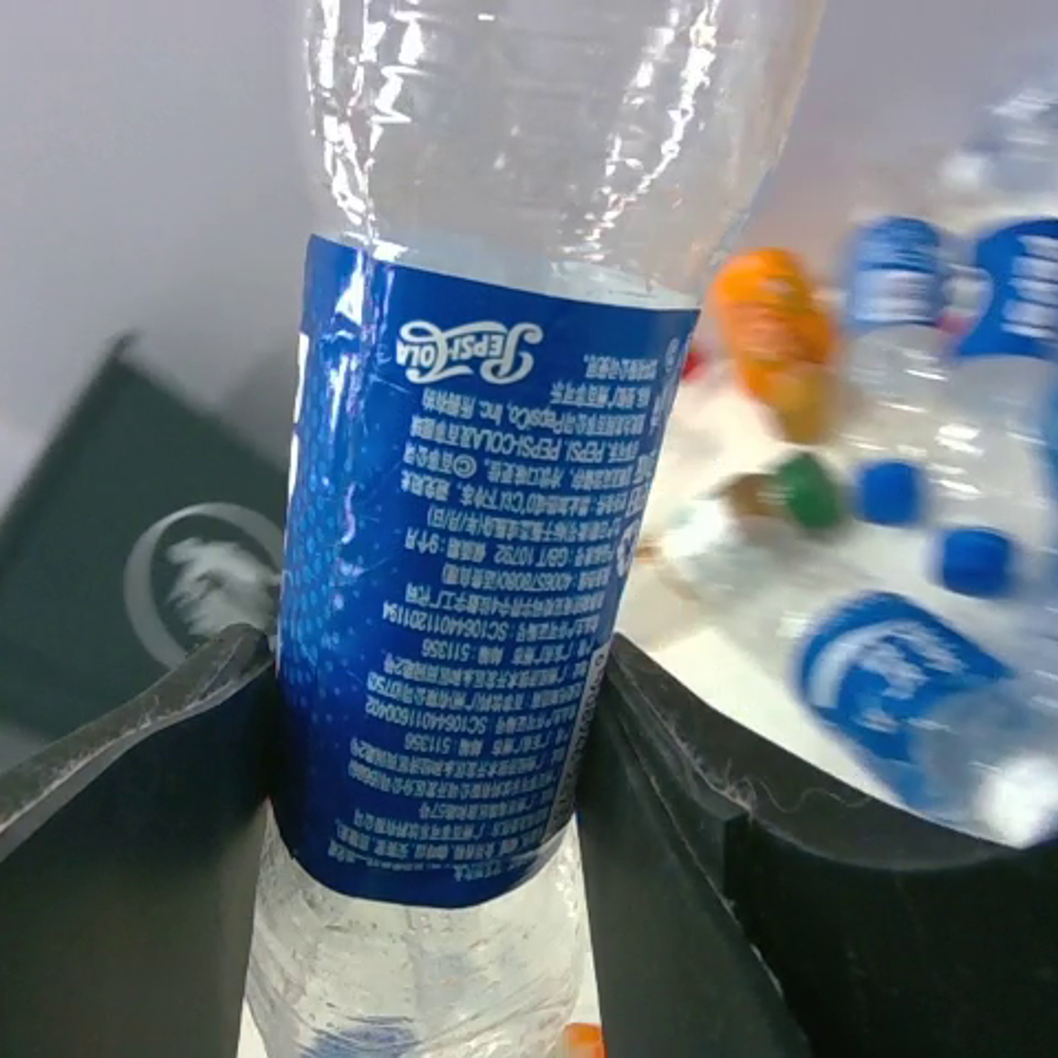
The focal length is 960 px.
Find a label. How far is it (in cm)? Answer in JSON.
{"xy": [486, 391], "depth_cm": 9.5}
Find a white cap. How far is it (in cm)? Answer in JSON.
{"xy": [1030, 794], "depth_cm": 30.1}
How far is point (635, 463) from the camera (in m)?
0.105
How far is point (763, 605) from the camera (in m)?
0.513
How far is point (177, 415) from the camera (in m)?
0.718
